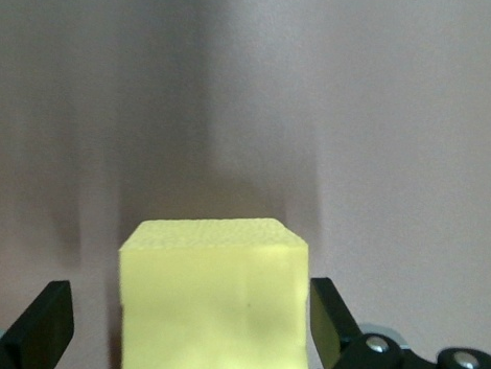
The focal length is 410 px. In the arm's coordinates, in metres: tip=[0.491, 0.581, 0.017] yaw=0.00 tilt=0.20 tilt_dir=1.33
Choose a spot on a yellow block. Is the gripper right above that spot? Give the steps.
Yellow block: pixel (214, 289)
Going straight down, the gripper lands at: (192, 285)
Error right in the picture ≈ 0.008 m
Error up in the picture ≈ 0.009 m
Picture right, in the arm's axes = (cos(yaw), sin(yaw)) = (cos(0.00), sin(0.00)) = (1.000, 0.000)
Picture up, in the arm's axes = (-sin(yaw), cos(yaw)) = (0.000, 1.000)
Move = error right × picture right + error up × picture up = 0.008 × (1.000, 0.000) + 0.009 × (0.000, 1.000) = (0.008, 0.009) m
Target = tip + move = (0.491, 0.581) + (0.008, 0.009) = (0.499, 0.590) m
Length of the move = √(0.008² + 0.009²) = 0.012 m
Lined up (within 0.02 m)? 0.012 < 0.02, so yes
